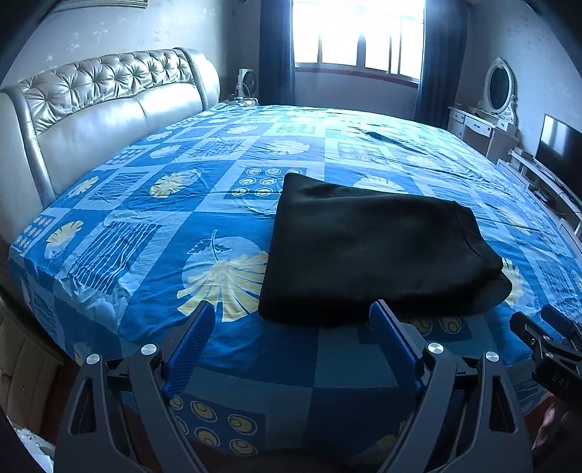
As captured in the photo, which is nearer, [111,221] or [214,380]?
[214,380]

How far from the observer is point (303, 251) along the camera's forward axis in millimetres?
208

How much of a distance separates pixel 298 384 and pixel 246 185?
357 mm

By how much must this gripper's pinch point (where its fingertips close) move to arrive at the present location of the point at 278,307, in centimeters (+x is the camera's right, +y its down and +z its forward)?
(-1.1, 1.8, 4.4)

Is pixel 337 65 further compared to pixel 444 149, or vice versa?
pixel 337 65

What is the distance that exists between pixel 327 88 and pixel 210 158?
9.078ft

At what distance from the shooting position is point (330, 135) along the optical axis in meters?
0.721

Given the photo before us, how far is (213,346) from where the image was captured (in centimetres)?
18.0

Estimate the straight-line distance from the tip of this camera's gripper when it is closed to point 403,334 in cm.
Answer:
7.0

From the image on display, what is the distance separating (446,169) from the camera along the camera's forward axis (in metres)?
0.556

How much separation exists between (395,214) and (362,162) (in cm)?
33.4

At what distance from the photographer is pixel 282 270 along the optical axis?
194mm

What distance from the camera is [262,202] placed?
0.366m

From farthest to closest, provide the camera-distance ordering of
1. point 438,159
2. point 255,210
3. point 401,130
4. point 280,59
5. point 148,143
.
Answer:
1. point 280,59
2. point 401,130
3. point 148,143
4. point 438,159
5. point 255,210

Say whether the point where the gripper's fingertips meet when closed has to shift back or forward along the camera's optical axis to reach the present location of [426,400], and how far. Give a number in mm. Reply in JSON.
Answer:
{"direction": "back", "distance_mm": 88}

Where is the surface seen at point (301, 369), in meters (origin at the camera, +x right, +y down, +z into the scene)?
(0.008, 0.109, 0.168)

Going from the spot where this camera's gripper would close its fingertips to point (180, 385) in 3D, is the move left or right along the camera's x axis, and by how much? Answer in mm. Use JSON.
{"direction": "left", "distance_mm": 41}

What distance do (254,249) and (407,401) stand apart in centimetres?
24.4

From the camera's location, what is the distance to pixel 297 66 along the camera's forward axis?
2.314m

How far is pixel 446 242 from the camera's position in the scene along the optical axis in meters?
0.223

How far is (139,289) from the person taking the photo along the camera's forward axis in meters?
0.222

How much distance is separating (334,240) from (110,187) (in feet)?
2.006

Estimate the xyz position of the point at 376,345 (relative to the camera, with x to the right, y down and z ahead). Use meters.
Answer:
(0.079, 0.096, 0.182)

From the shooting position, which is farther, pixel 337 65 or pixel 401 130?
pixel 337 65

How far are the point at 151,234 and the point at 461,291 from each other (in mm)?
421

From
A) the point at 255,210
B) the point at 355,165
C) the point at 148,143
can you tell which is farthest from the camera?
the point at 148,143

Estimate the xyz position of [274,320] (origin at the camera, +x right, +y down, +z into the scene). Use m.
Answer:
(-0.016, 0.068, 0.186)
